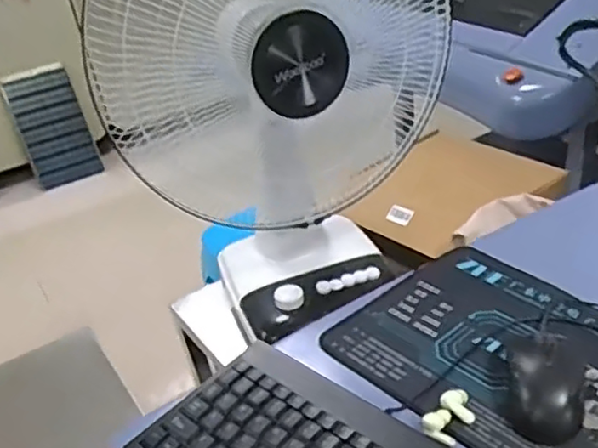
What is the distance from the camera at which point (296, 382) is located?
51.3 centimetres

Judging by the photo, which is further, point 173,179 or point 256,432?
point 173,179

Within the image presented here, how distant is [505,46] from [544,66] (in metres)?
0.104

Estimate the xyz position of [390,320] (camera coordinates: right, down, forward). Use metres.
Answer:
(0.086, 0.090, 0.604)

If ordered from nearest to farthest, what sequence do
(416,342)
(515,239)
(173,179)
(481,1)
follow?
1. (416,342)
2. (515,239)
3. (173,179)
4. (481,1)

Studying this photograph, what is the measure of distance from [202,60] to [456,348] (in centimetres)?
95.0

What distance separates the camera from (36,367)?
109.5 centimetres

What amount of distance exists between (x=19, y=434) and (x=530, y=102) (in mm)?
1260

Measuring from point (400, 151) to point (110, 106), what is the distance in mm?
426

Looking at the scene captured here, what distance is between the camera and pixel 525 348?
518 millimetres

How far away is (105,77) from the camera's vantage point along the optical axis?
34.50 inches

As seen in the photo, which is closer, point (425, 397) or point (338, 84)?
point (425, 397)

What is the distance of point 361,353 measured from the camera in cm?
57.1

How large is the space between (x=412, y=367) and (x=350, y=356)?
0.186 ft

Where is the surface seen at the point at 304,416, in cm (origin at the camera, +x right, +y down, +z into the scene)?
(0.5, 14.6, 48.6)

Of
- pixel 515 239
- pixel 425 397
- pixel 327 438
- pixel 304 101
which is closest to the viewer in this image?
pixel 327 438

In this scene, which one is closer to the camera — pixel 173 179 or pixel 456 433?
pixel 456 433

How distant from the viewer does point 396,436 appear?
0.457m

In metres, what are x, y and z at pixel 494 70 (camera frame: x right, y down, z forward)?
(0.460, -0.356, 1.566)

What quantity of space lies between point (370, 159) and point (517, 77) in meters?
0.653

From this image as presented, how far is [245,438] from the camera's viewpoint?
0.478 meters

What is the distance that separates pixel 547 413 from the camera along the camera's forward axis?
46.7 centimetres

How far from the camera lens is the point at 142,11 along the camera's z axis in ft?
2.755
